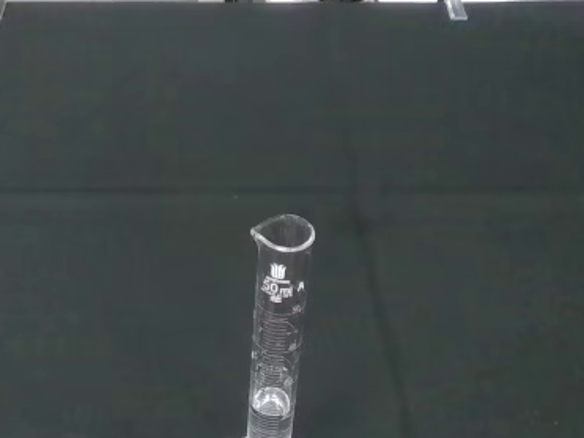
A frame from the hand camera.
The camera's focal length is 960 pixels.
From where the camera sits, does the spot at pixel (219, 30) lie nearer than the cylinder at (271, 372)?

no

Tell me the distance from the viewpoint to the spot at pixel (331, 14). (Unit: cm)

105.2 cm

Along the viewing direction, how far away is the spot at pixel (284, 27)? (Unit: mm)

1024 mm

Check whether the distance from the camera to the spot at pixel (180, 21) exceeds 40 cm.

yes

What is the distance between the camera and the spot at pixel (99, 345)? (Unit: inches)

25.9 in

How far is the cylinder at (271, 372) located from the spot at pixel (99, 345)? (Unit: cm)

18.9 cm

